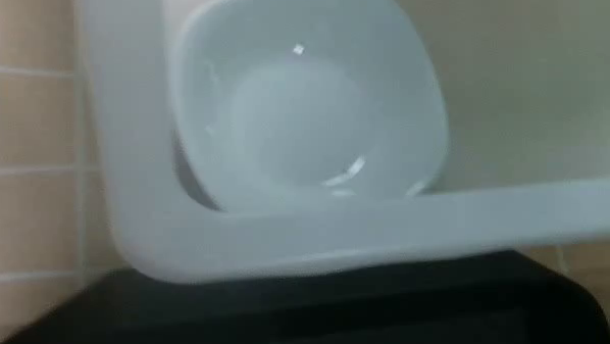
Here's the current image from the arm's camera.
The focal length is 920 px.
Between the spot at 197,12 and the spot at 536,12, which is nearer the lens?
spot at 197,12
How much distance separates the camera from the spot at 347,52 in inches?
18.3
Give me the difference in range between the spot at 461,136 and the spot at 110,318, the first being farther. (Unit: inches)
3.5
